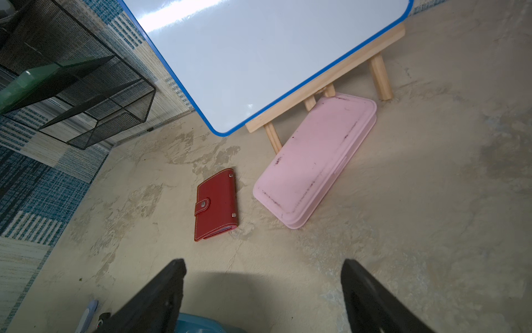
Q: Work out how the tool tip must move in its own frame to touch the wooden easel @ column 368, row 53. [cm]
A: Right by 13.0 centimeters; up by 9.9 centimeters; forward by 20.5 centimeters
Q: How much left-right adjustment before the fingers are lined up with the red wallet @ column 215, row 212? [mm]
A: Left by 81 millimeters
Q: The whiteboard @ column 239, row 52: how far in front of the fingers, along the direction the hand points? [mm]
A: 212 millimeters
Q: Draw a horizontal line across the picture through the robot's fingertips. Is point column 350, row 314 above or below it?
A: Below
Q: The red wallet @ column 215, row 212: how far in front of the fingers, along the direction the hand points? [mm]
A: 182 millimeters
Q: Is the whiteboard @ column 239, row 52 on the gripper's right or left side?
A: Left
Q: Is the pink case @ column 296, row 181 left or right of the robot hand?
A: Right
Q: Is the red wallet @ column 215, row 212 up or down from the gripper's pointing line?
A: Down
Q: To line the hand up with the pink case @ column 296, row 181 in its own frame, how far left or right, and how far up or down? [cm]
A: Right by 4.4 centimeters; down by 4.4 centimeters
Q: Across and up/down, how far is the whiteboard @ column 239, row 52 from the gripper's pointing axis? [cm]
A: Left by 3.3 centimeters; up by 10.1 centimeters
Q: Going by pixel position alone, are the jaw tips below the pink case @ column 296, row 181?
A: Yes
